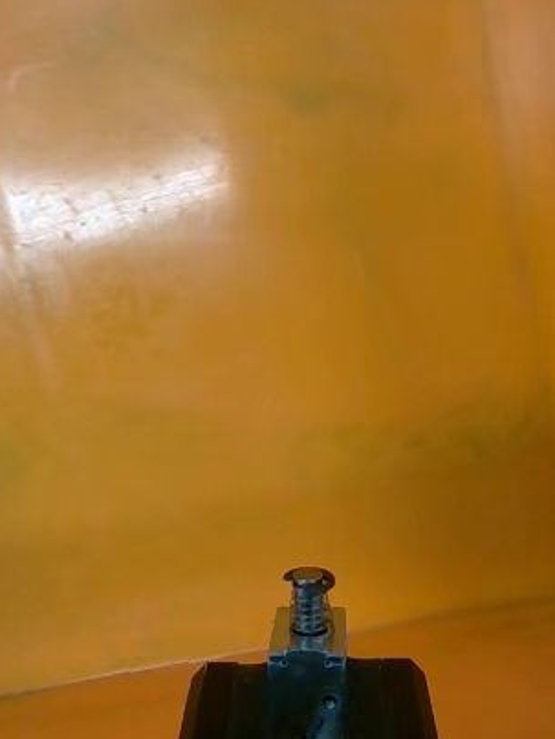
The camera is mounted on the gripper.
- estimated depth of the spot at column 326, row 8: 19.6 cm
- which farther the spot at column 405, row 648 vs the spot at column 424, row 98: The spot at column 405, row 648
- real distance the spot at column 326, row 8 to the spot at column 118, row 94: 6.4 cm
